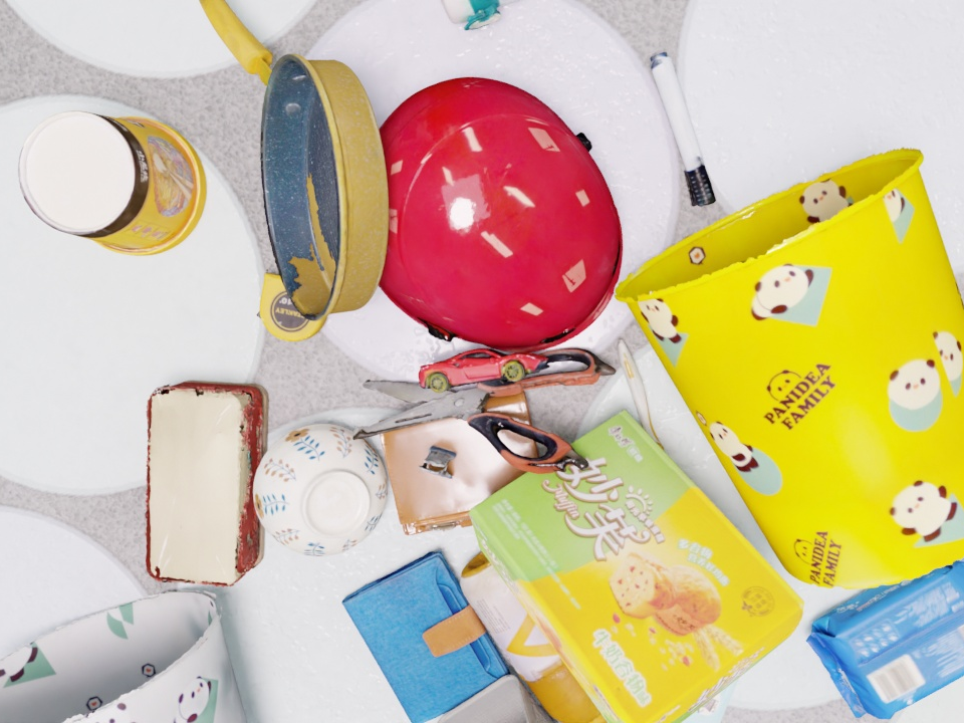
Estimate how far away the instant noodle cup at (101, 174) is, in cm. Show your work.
Edge pixels: (19, 182), (205, 182)
Real size ≈ 15.2 cm
Size in the image = 205 - 19 = 186 px
Focal length ≈ 920 px
Distance = focal length · real size / size in the image = 920 · 15.2 / 186 = 75.2 cm
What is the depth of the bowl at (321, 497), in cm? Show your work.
Edge pixels: (252, 489), (389, 489)
Real size ≈ 11.4 cm
Size in the image = 389 - 252 = 137 px
Distance = focal length · real size / size in the image = 920 · 11.4 / 137 = 76.6 cm
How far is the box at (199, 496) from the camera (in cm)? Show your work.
Edge pixels: (207, 381), (204, 584)
Real size ≈ 17.3 cm
Size in the image = √((207 - 204)² + (584 - 381)²) = 203 px
Distance = focal length · real size / size in the image = 920 · 17.3 / 203 = 78.4 cm
